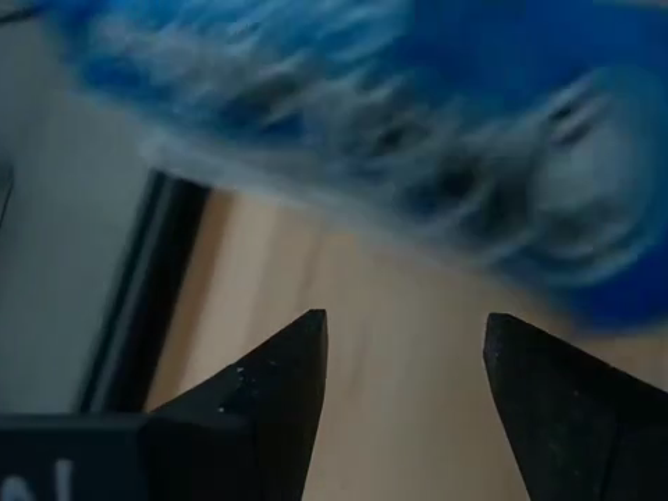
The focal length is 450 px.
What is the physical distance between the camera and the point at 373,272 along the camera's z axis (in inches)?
6.19

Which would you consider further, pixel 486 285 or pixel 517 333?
pixel 486 285

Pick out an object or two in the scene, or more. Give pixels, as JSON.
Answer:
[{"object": "blurred blue packet", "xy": [483, 139]}]

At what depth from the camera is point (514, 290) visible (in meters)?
0.132

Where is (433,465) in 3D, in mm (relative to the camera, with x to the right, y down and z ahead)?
(29, 63, 130)

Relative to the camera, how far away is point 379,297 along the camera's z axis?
0.153m

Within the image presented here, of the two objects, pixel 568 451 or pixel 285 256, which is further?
pixel 285 256

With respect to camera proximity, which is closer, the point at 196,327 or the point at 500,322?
the point at 500,322

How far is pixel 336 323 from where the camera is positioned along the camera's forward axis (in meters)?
0.159

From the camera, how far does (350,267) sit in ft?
0.532

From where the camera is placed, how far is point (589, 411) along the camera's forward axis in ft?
0.203

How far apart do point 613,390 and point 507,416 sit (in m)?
0.031

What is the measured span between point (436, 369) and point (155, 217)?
0.437ft

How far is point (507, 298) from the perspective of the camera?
0.433 feet

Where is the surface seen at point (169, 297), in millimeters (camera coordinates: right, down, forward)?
(-70, 20, 200)

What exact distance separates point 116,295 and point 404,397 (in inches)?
5.13

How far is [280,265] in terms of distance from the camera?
17.8 cm

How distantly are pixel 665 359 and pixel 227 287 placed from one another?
0.500 feet
